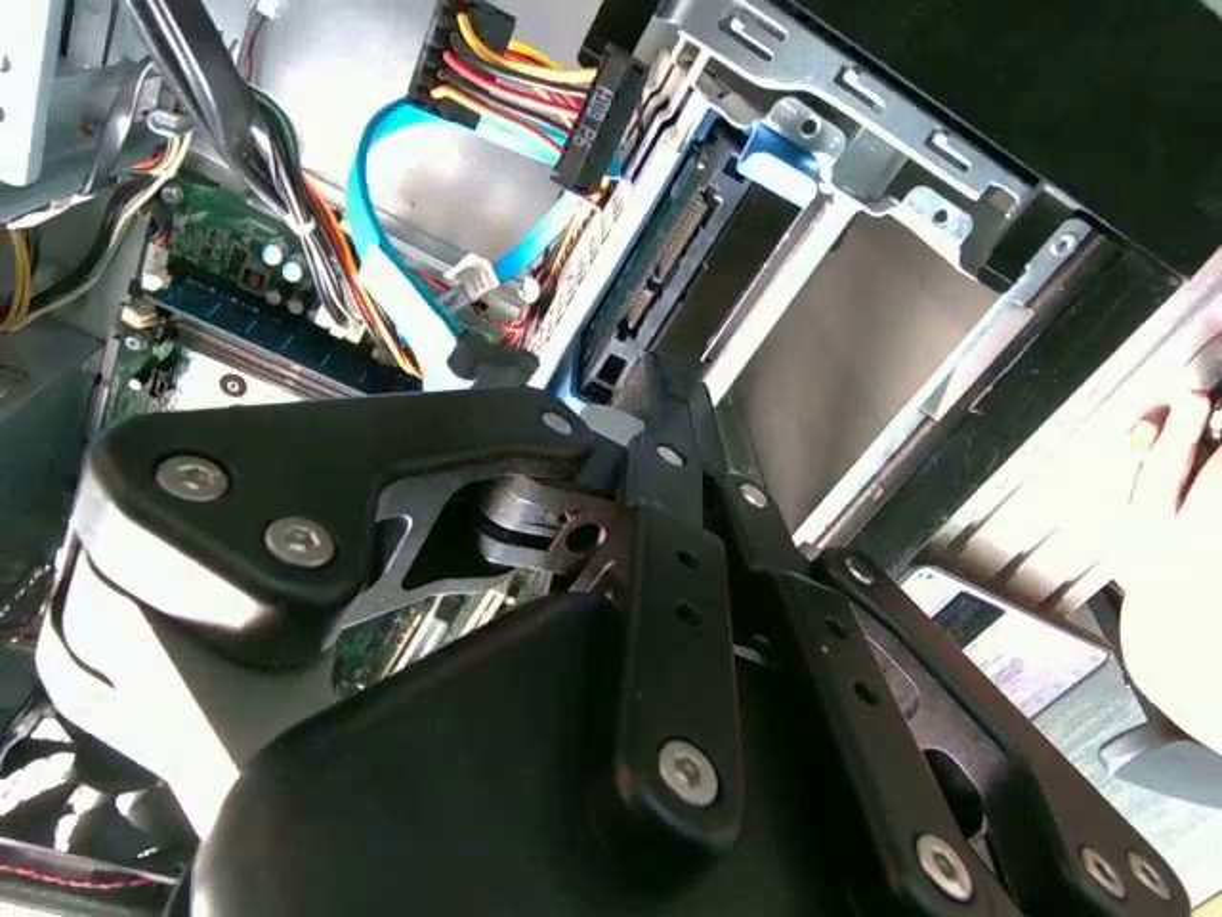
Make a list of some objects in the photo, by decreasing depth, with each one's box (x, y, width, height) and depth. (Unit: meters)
green motherboard: [99, 327, 80, 103], 0.333 m
green motherboard: [160, 176, 153, 128], 0.304 m
multicolored wire bundle: [304, 180, 118, 198], 0.268 m
multicolored wire bundle: [432, 11, 164, 142], 0.142 m
black power connector: [552, 48, 95, 145], 0.126 m

